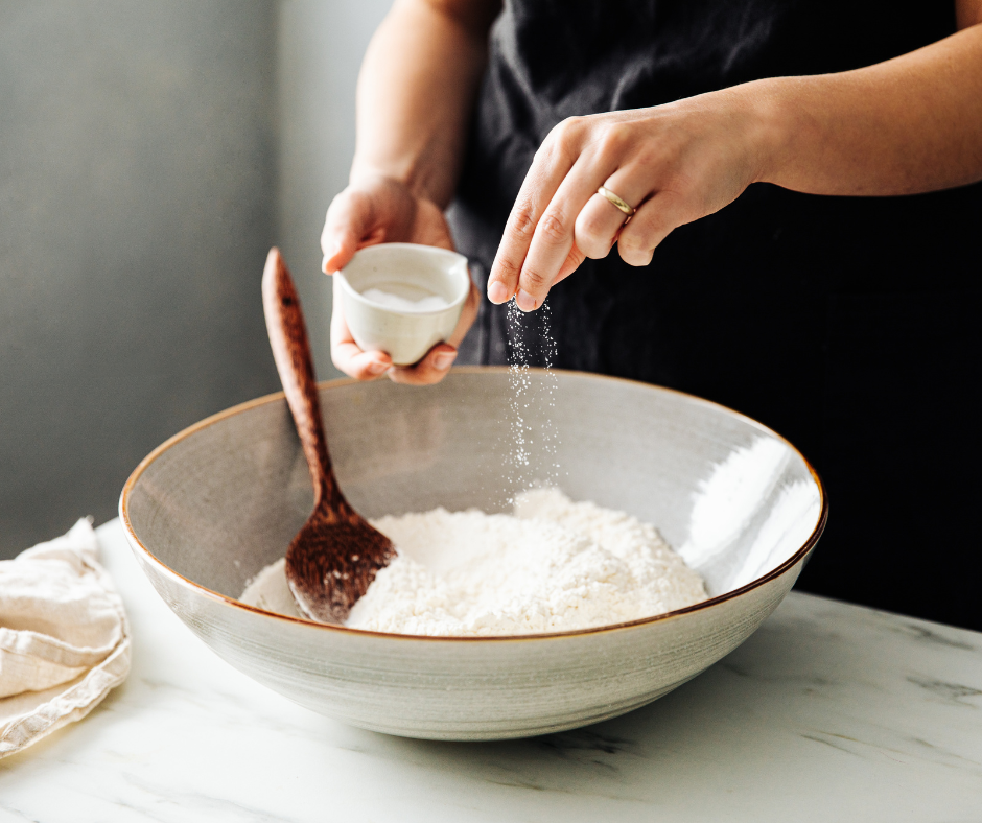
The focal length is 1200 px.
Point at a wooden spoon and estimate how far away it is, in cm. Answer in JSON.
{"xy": [334, 521], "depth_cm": 61.5}
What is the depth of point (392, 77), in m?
0.783
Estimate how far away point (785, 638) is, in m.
0.574
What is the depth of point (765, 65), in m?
0.645
